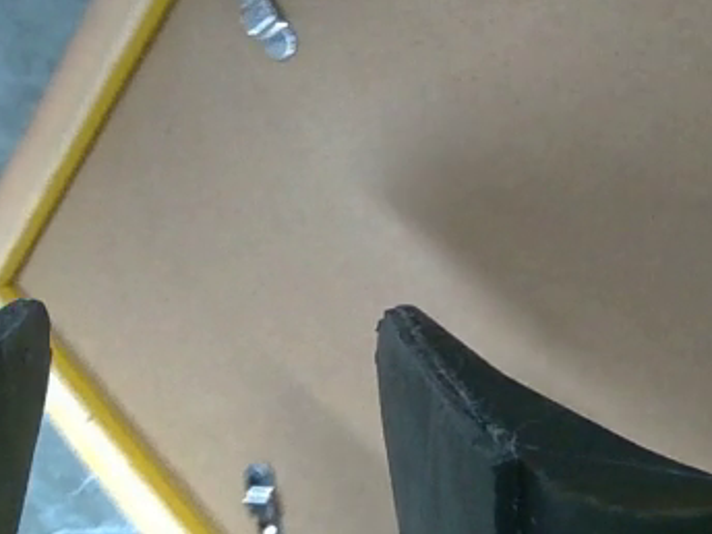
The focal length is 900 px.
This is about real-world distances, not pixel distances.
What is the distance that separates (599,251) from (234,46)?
0.091 meters

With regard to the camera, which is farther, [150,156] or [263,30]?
[150,156]

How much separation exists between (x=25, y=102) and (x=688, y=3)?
179 millimetres

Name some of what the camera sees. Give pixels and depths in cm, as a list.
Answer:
- board (638, 71): 16.6 cm

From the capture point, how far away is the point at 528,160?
17.9 centimetres

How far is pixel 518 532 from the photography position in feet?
0.248

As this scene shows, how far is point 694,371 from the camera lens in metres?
0.175

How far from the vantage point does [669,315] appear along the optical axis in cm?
17.5

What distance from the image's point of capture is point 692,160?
0.166m

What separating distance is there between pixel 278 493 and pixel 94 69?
115 mm

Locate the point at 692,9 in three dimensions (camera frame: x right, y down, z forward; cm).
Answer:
(5.7, -4.5, 16.0)

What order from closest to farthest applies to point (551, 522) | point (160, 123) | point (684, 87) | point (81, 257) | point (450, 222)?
1. point (551, 522)
2. point (684, 87)
3. point (450, 222)
4. point (160, 123)
5. point (81, 257)

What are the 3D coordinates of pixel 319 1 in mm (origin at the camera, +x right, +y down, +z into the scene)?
(-8, -57, 190)

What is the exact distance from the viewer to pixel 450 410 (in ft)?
0.325

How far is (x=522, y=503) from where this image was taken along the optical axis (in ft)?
0.246

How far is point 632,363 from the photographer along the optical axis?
7.09 inches

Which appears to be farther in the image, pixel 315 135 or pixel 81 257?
pixel 81 257

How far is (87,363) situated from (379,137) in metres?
0.112
